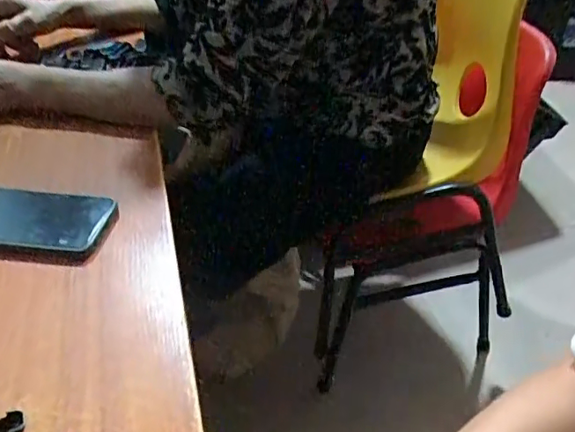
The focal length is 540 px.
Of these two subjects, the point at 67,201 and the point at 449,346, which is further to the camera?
the point at 449,346

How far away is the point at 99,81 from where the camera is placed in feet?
2.108

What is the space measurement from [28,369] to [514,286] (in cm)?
107.5

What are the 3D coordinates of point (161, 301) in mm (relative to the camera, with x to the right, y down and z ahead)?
(-100, 68, 429)

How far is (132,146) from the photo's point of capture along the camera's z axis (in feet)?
1.954

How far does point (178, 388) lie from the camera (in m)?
0.375

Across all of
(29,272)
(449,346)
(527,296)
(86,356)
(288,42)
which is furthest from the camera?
(527,296)

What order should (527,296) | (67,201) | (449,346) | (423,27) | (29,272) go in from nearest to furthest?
(29,272) → (67,201) → (423,27) → (449,346) → (527,296)

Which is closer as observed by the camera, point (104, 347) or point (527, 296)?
point (104, 347)

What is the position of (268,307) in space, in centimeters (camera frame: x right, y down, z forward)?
(-3.5, 16.6, 98.6)

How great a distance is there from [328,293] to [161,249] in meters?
0.534

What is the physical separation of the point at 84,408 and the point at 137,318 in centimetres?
7.8

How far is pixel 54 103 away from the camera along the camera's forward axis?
67.0cm

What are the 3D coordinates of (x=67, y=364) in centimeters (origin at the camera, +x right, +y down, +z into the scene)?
(-16.2, 10.9, 39.5)

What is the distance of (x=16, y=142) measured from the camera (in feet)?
2.029

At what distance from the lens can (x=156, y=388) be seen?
376mm

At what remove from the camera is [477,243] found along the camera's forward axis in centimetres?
91.3

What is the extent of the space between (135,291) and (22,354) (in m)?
0.094

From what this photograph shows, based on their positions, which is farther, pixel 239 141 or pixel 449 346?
pixel 449 346

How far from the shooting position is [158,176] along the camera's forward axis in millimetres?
567

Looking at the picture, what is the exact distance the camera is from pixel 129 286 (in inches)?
17.45

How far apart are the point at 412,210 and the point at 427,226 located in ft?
0.138

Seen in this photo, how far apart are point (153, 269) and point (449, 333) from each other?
0.730 m
